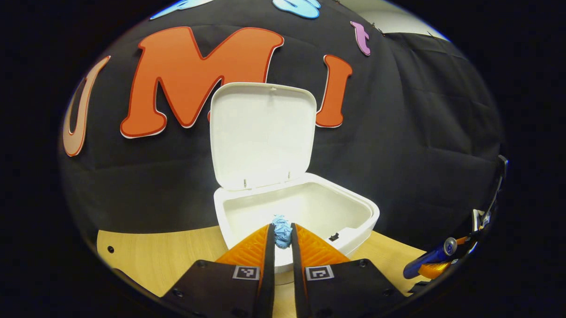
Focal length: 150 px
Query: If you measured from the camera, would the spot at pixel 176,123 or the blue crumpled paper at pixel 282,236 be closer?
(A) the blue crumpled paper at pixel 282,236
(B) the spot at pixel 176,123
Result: (A)
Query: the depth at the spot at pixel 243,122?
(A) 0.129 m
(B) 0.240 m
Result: (B)
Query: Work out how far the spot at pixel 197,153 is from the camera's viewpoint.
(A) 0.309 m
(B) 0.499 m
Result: (A)
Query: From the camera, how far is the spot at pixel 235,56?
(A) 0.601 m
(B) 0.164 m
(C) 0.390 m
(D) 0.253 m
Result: (D)
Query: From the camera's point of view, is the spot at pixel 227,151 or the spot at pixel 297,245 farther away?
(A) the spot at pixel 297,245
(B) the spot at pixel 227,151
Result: (B)
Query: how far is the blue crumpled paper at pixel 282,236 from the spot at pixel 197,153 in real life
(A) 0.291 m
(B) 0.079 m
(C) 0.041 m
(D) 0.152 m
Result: (A)
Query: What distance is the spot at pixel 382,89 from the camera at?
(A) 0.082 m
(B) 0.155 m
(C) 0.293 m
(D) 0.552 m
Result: (D)
